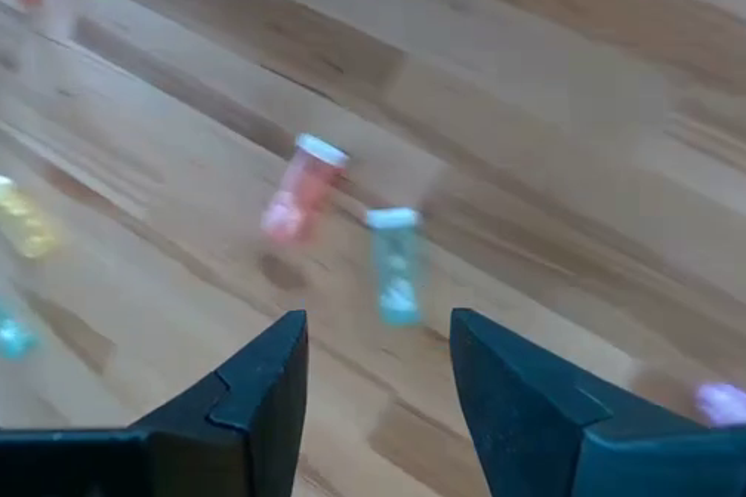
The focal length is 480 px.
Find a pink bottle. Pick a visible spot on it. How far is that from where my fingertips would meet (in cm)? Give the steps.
Where the fingertips would meet: pixel (388, 329), depth ≈ 10.9 cm
Pink bottle: pixel (320, 161), depth ≈ 29.1 cm
Ahead = object depth - fingertip depth = 29.1 - 10.9 = 18.2 cm
Right of the fingertips ≈ -2.3 cm
Down from the fingertips ≈ -7.0 cm
Distance = √(ahead² + right² + down²) = √(18.2² + (-2.3)² + (-7.0)²) = 19.6 cm
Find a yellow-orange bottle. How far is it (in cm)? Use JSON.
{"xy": [17, 216], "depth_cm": 36.4}
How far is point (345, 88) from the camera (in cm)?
28.5
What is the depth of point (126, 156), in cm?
33.7
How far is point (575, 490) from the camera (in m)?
0.06
